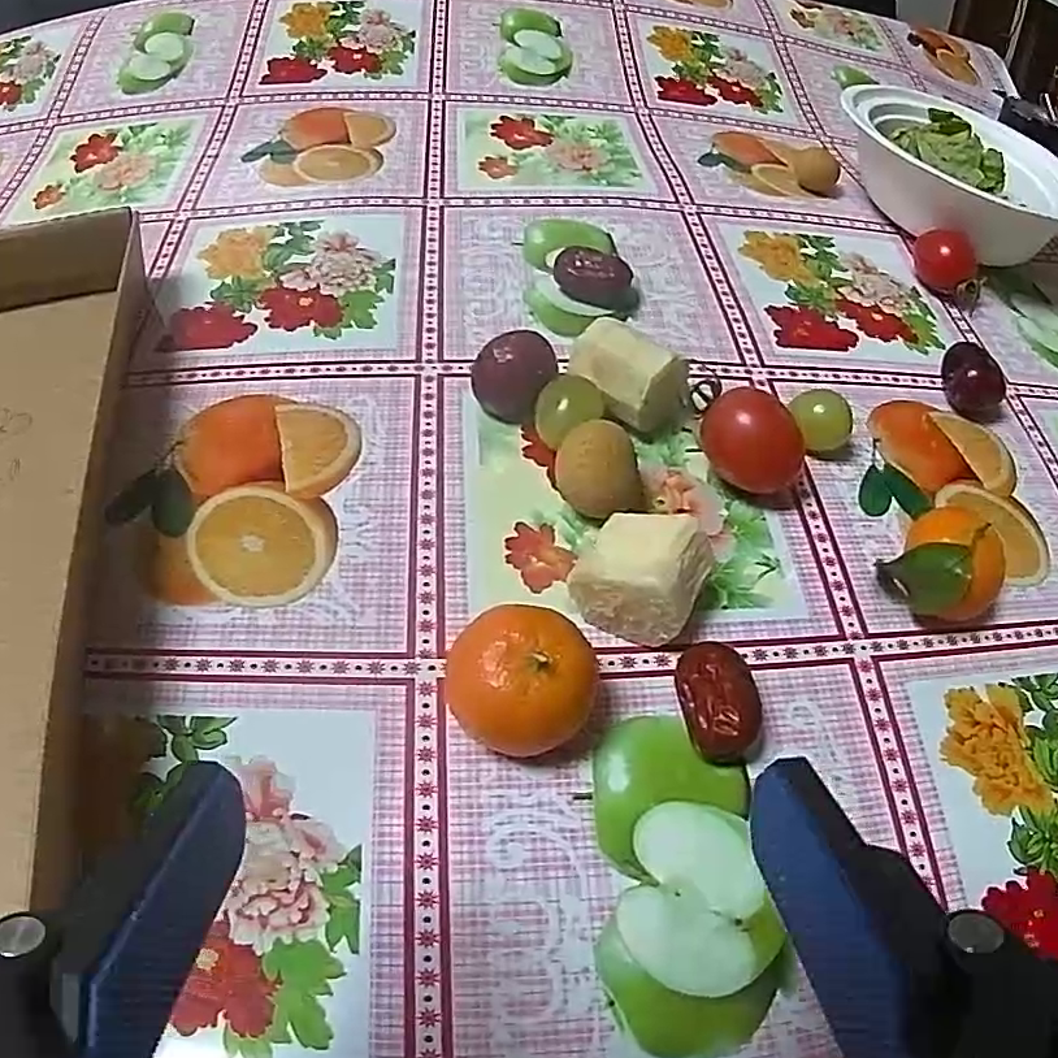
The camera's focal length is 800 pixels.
A list of the two items meant to run from left to right was accidentally written right to left. Which item heads that mistaken list, the tomato at [748, 429] or the orange at [264, 546]?
The tomato.
If the tomato at [748, 429] is tapped gently on its right side as the camera sees it, so it shifts a bit, are the orange at [264, 546] and the tomato at [748, 429] further apart or closer together afterwards?
Closer together.
